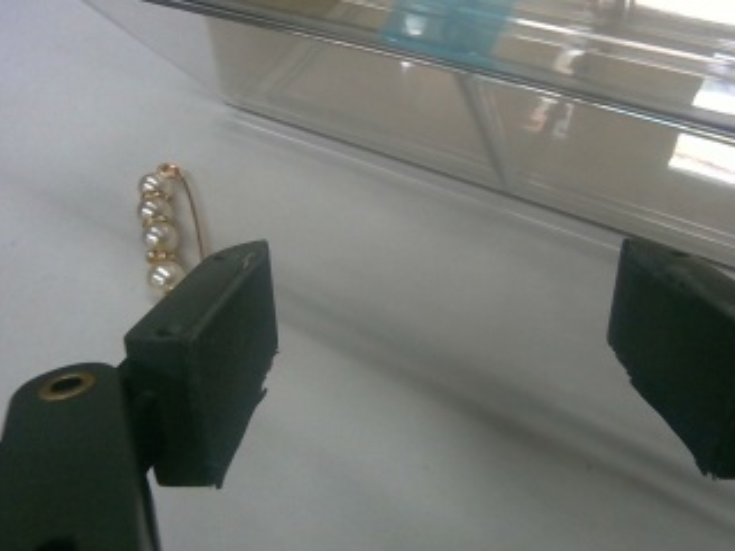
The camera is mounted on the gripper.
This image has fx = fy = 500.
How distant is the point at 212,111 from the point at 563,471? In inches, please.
8 inches

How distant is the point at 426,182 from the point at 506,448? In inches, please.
4 inches

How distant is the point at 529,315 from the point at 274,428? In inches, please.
3 inches

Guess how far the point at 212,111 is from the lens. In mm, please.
224 millimeters

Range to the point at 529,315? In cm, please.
15 centimeters

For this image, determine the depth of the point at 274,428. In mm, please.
142 millimeters

